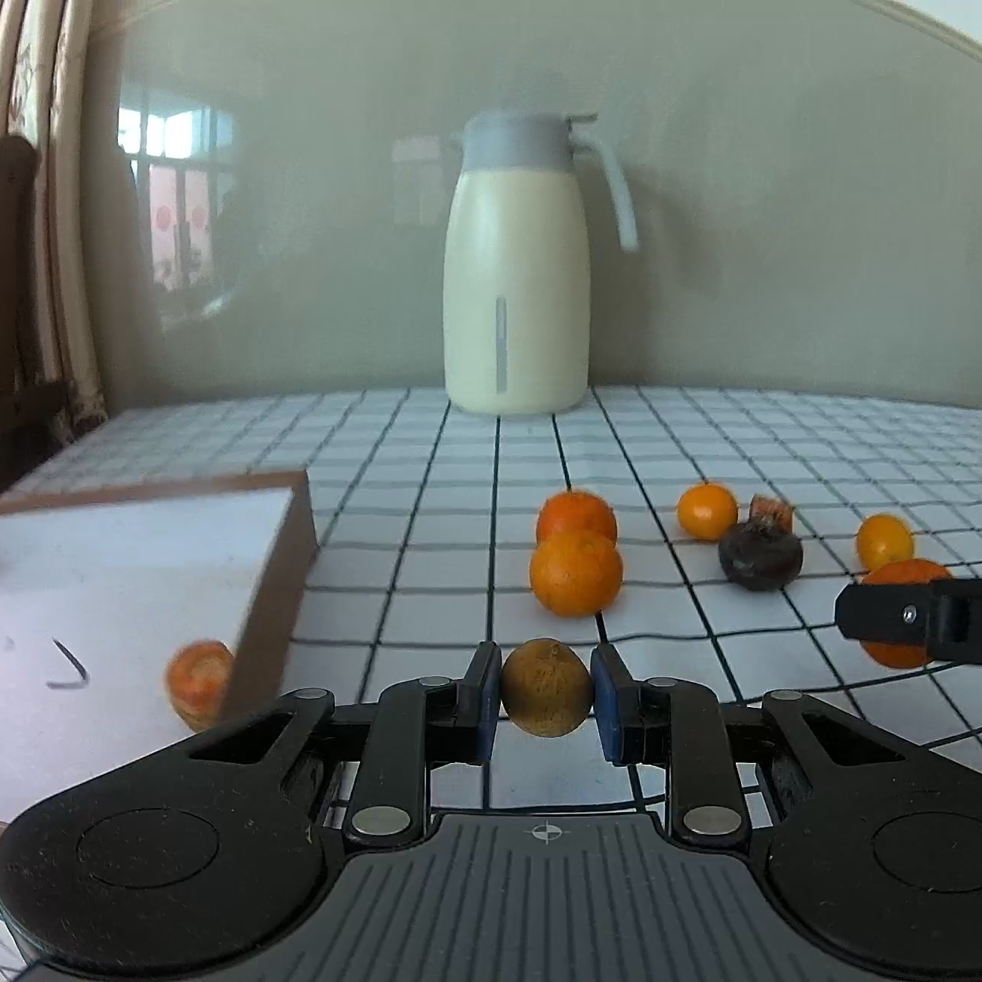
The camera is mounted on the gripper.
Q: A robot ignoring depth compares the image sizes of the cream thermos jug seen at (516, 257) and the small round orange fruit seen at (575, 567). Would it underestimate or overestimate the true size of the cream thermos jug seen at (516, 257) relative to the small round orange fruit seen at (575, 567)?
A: underestimate
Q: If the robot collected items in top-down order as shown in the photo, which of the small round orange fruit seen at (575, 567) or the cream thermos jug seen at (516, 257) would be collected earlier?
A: the cream thermos jug
